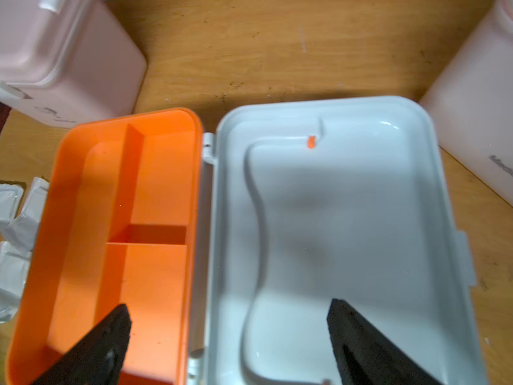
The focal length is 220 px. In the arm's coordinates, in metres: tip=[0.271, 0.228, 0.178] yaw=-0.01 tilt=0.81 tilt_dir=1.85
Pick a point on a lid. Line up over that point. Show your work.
Lid: at (347, 216)
Where the gripper would land: (252, 295)
Gap right in the image ~ 0.070 m
Gap up in the image ~ 0.052 m
Image right, in the arm's axes = (cos(yaw), sin(yaw)) = (cos(-0.01), sin(-0.01)) = (1.000, -0.010)
Image up, in the arm's axes = (-sin(yaw), cos(yaw)) = (0.010, 1.000)
Move = gap right * image right + gap up * image up = 0.070 * (1.000, -0.010) + 0.052 * (0.010, 1.000) = (0.071, 0.051) m
Goal = tip + move = (0.271, 0.228) + (0.071, 0.051) = (0.342, 0.279) m
Distance to move = sqrt(0.071**2 + 0.051**2) = 0.087 m
Lined up to begin with (within 0.02 m)? 0.087 >= 0.02, so no
